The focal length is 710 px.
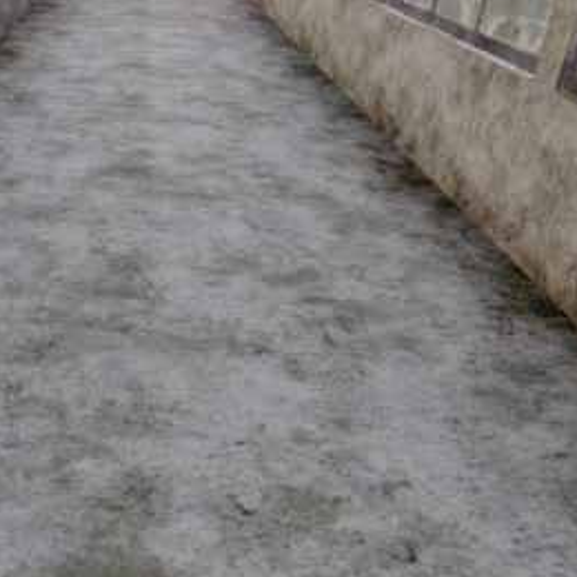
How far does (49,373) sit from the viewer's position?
240cm

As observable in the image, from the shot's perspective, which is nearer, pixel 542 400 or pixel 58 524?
pixel 58 524

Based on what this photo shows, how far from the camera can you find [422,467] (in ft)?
7.63

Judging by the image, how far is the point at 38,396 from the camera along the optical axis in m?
2.29

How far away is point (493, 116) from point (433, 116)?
0.77m

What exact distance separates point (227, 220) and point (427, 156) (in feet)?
5.42

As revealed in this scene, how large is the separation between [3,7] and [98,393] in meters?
6.80

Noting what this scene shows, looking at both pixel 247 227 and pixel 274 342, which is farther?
pixel 247 227

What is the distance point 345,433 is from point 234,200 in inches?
77.7

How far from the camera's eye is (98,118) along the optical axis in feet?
16.9

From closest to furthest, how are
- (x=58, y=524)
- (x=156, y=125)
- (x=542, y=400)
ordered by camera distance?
(x=58, y=524)
(x=542, y=400)
(x=156, y=125)

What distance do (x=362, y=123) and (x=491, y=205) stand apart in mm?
2032

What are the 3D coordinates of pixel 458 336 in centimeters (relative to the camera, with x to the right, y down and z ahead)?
(65, 19, 307)

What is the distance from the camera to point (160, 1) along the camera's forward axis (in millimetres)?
11116

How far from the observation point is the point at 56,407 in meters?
2.25

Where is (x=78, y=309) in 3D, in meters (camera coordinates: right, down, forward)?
(-0.86, 0.09, 2.80)

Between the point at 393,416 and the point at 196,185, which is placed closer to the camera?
the point at 393,416

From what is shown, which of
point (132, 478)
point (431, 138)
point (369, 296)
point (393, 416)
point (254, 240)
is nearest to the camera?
point (132, 478)

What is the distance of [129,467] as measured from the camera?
2081 mm

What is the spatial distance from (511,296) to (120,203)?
1.98m

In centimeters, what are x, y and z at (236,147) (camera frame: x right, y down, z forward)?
(-39, -97, 491)

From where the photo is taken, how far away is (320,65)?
24.6 ft

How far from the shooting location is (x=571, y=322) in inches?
130
